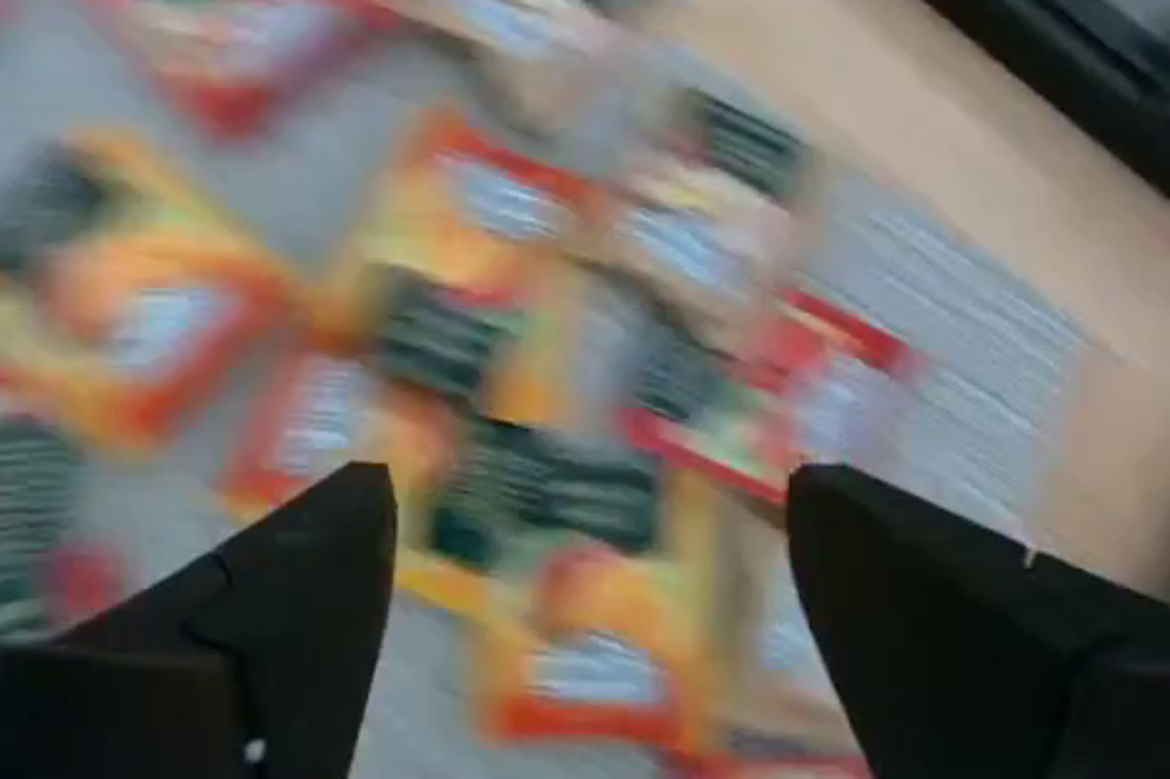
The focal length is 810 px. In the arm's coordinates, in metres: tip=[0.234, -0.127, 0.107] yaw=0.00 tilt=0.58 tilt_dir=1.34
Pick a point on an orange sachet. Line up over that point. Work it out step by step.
Orange sachet: pixel (534, 477)
Where the gripper would land: (491, 495)
Offset right in the picture ≈ 0.012 m
Offset up in the picture ≈ 0.005 m
Picture right, in the arm's axes = (cos(yaw), sin(yaw)) = (cos(0.00), sin(0.00)) = (1.000, 0.000)
Picture up, in the arm's axes = (-sin(yaw), cos(yaw)) = (0.000, 1.000)
Move = offset right * picture right + offset up * picture up = 0.012 * (1.000, 0.000) + 0.005 * (0.000, 1.000) = (0.012, 0.005) m
Target = tip + move = (0.234, -0.127) + (0.012, 0.005) = (0.246, -0.122) m
Length of the move = sqrt(0.012^2 + 0.005^2) = 0.013 m
Lined up already (within 0.02 m)? 0.013 < 0.02, so yes
